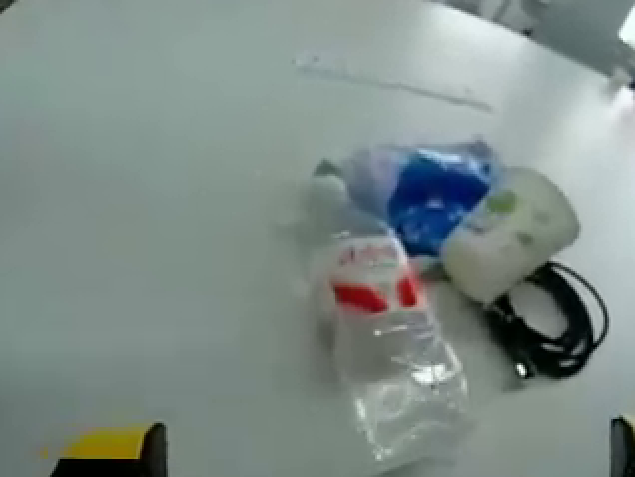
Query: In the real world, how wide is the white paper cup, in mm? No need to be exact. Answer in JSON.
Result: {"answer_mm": 58}
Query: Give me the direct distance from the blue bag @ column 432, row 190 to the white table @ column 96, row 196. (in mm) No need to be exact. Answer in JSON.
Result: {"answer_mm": 244}
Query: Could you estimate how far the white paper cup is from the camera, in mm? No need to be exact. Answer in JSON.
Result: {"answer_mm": 259}
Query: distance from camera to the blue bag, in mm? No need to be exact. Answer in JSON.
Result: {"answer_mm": 316}
